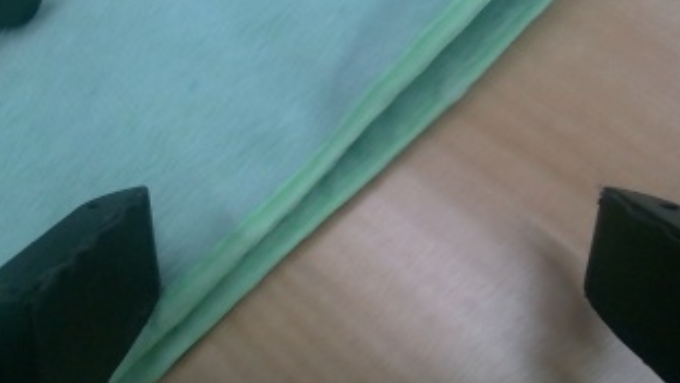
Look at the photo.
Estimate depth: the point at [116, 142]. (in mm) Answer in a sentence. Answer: The depth is 123 mm.
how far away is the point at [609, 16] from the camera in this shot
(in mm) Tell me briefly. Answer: About 135 mm.
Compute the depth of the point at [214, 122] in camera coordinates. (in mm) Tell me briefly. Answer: Around 123 mm.
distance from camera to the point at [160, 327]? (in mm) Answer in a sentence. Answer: The point at [160, 327] sits about 102 mm away.
